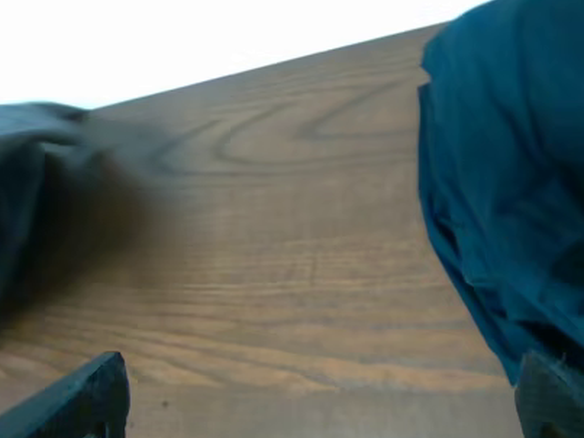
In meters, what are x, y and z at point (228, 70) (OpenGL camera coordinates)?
(-0.074, 0.174, -0.554)

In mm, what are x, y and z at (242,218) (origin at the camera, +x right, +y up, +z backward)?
(-47, 1, -467)

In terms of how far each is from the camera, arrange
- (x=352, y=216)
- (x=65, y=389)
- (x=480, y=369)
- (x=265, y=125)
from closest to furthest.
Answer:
(x=65, y=389) → (x=480, y=369) → (x=352, y=216) → (x=265, y=125)

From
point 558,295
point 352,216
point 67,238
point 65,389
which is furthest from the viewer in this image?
point 67,238

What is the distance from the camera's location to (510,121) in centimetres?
29.7

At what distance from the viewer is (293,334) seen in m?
0.393

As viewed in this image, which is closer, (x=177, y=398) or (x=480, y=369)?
(x=480, y=369)

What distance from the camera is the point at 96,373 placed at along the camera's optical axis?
89 mm

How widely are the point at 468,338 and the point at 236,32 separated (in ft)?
1.239

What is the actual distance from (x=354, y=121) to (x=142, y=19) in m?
0.246

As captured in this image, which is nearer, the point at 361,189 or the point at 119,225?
the point at 361,189

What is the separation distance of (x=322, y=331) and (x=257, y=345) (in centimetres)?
6.0

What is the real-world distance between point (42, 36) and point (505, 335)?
0.556 meters

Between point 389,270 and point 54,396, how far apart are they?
0.324 metres

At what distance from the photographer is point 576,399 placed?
0.073m

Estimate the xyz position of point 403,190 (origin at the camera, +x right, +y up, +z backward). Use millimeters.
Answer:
(97, 24, -401)

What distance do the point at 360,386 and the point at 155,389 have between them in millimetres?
192

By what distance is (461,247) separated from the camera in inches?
13.01

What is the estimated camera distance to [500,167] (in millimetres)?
290

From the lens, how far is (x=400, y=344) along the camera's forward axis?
35.1cm

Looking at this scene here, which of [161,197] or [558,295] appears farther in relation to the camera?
[161,197]

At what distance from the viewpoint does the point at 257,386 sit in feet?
1.274

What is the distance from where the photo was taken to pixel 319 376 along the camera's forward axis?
0.369 meters
